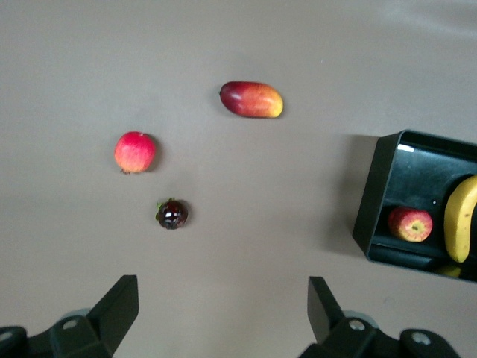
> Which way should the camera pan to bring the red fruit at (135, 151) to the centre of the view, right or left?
left
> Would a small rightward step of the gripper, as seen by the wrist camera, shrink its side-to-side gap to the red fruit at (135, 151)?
no
